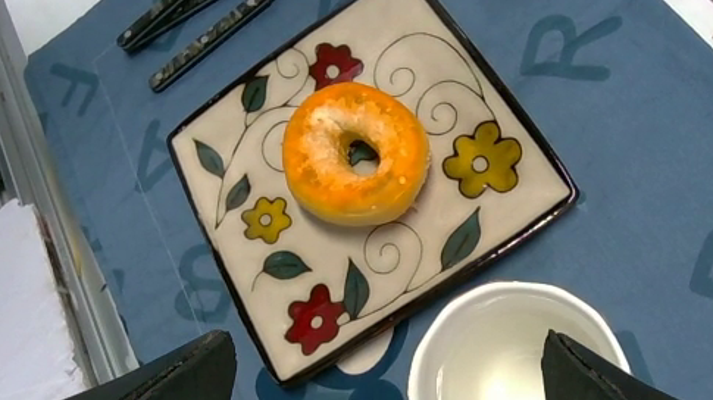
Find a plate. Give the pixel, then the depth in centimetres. (493,208), 34.0 centimetres
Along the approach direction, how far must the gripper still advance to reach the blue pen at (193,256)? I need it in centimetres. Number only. can't see any blue pen
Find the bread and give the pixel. (355,152)
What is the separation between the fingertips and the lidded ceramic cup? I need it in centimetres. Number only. lidded ceramic cup not found
